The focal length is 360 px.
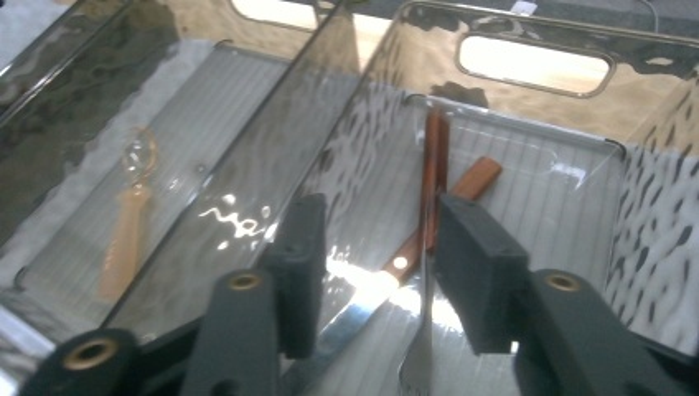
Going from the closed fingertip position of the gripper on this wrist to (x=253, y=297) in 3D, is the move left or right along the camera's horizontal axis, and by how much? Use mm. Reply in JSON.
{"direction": "left", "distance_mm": 27}

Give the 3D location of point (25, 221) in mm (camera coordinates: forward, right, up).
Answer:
(239, -217, -16)

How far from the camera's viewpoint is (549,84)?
0.221 m

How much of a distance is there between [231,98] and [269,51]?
60mm

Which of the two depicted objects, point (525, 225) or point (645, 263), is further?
point (525, 225)

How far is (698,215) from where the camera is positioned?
0.453ft

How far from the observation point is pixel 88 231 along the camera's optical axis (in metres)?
0.256

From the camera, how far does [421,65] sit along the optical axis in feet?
0.831

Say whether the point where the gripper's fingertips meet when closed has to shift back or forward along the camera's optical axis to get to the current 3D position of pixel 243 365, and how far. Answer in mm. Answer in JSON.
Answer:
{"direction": "back", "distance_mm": 60}

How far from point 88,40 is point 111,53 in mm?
15

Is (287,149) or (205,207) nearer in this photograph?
(205,207)

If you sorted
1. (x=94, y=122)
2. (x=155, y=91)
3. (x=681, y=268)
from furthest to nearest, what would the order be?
(x=155, y=91), (x=94, y=122), (x=681, y=268)

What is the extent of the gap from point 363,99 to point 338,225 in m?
0.075

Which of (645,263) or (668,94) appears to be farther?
(668,94)

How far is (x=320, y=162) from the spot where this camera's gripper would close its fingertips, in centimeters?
6.7

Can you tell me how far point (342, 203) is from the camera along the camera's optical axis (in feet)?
0.702

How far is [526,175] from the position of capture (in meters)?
0.232

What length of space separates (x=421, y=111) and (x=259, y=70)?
147 millimetres

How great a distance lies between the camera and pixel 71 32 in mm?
259

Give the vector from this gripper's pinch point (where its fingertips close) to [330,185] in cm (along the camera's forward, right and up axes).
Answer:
(7.8, -1.9, 1.3)

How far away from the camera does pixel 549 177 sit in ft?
0.752

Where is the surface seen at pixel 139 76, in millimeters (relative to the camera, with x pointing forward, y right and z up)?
(280, -165, 96)

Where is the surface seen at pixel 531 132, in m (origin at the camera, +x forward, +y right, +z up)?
(0.245, 0.125, 0.045)

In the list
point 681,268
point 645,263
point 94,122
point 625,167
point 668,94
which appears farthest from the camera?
point 94,122

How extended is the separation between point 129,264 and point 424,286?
188mm

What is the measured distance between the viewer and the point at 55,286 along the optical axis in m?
0.239

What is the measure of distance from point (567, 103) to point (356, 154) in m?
0.138
